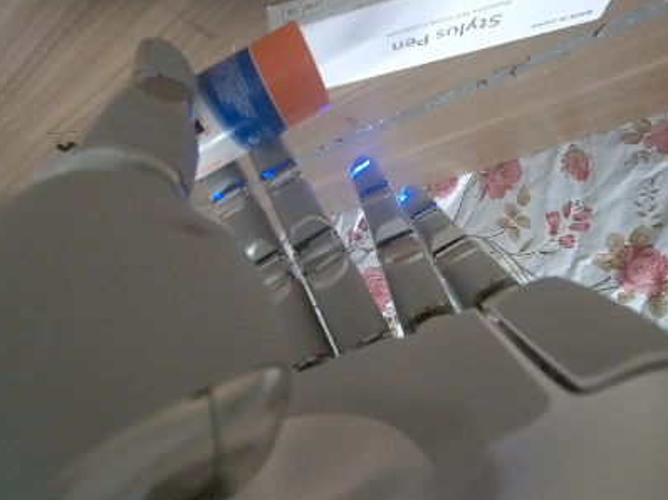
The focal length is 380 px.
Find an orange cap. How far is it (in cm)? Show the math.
Location: (286, 62)
Edges: (266, 87), (314, 63)
Apparent size = sqrt((314 - 266)**2 + (87 - 63)**2) = 54 px
Actual size ~ 1.7 cm
Distance from the camera = focal length * actual size / apparent size = 380 * 1.7 / 54 = 12.0 cm
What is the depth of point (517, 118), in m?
0.395
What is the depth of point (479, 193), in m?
0.562
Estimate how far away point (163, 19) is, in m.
0.190
